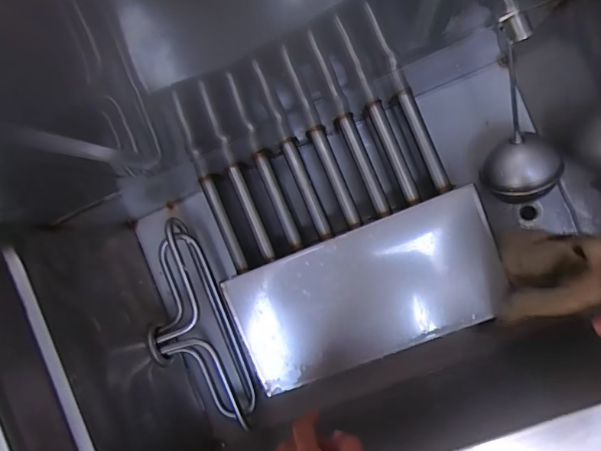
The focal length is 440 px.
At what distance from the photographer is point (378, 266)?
0.554m

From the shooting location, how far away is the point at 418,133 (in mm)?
557

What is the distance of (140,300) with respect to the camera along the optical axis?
0.651m

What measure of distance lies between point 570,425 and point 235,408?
1.283 feet

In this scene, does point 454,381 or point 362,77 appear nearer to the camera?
point 362,77

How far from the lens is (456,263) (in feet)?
1.786

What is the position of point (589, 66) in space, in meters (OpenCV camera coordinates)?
(0.297, -0.164, 0.453)

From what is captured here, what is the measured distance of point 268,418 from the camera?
63.2 centimetres

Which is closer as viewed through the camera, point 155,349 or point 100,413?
point 100,413

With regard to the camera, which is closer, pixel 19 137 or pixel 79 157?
pixel 19 137

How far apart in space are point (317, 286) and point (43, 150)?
1.256 feet

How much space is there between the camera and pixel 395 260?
55.4cm

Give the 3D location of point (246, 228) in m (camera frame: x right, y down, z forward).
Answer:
(-0.075, 0.004, 0.612)

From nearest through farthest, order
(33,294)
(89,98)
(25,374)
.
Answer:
(25,374)
(33,294)
(89,98)

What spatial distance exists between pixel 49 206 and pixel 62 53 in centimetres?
21.9

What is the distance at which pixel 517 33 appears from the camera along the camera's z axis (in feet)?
1.349

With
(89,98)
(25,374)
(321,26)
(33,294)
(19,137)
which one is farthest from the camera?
(89,98)

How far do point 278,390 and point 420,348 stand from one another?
8.83 inches

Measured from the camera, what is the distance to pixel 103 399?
0.540 meters

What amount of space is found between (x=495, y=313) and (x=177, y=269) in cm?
42.1

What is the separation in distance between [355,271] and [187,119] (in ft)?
0.983

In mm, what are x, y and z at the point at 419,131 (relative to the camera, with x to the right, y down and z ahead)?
(150, -119, 557)

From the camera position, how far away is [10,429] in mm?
360
